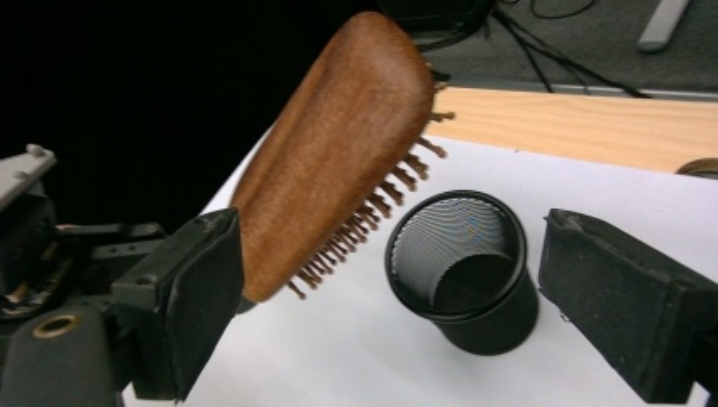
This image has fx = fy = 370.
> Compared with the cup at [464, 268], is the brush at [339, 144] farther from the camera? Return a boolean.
false
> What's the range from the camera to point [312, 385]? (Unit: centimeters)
approx. 33.1 centimeters
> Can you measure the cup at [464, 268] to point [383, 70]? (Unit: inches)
approx. 9.3 inches
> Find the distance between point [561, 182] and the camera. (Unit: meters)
approx. 0.326 meters
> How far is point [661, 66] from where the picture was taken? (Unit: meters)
approx. 1.062 meters
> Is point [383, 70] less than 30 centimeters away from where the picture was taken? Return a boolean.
true
